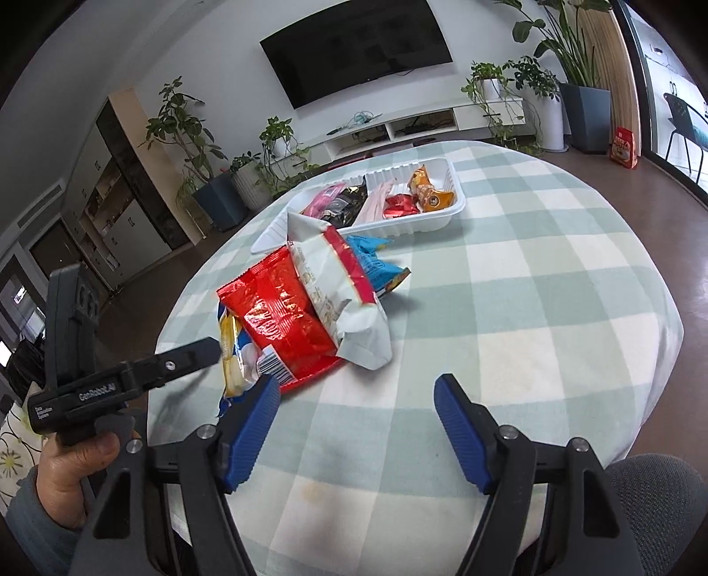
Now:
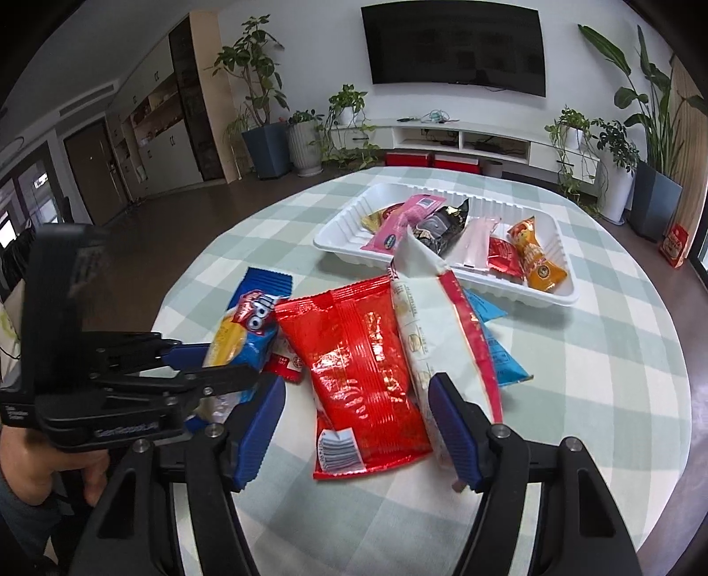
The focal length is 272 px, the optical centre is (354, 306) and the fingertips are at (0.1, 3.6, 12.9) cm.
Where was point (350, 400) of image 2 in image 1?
[268, 328]
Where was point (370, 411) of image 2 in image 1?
[283, 331]
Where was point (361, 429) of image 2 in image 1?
[279, 345]
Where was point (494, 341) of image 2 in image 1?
[367, 256]
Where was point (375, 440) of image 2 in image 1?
[292, 351]
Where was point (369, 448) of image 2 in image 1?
[289, 357]
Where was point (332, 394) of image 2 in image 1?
[257, 329]
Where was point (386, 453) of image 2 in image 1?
[302, 357]
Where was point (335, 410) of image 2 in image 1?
[260, 338]
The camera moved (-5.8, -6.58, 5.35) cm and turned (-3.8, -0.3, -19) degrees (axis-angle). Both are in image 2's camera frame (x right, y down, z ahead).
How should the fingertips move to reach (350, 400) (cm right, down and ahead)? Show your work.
In image 1: (268, 328)
Lens distortion: small
With the camera's turn undone = (268, 328) rotated by (3.8, 0.3, 19) degrees = (270, 281)
Shift in y = 281 - 400 = -119 px
Pixels from centre = 281 - 306 = -25 px
Depth = (focal length * move down - pixels from centre * move ahead) / shift = (272 * (-6.58) - (-25) * 5.35) / (-119) = (-1789.76 - (-133.75)) / (-119) = -1656.01 / (-119) = 13.9 cm
Right of the camera ~ -0.2 cm
Down from the camera ~ 5.0 cm
From the fingertips = (right, down, depth) - fingertips = (-0.2, 5.0, 13.9) - (0.1, 3.6, 12.9) = (-0.3, 1.4, 1.0) cm
Between the fingers? maybe
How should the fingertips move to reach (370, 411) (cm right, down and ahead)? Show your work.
In image 1: (283, 331)
Lens distortion: small
With the camera's turn undone = (283, 331) rotated by (3.8, 0.3, 19) degrees = (283, 289)
Shift in y = 289 - 411 = -122 px
Pixels from centre = 289 - 306 = -17 px
Depth = (focal length * move down - pixels from centre * move ahead) / shift = (272 * (-6.58) - (-17) * 5.35) / (-122) = (-1789.76 - (-90.95)) / (-122) = -1698.81 / (-122) = 13.9 cm
Right of the camera ~ 0.9 cm
Down from the camera ~ 5.7 cm
From the fingertips = (right, down, depth) - fingertips = (0.9, 5.7, 13.9) - (0.1, 3.6, 12.9) = (0.8, 2.1, 1.0) cm
Between the fingers? no
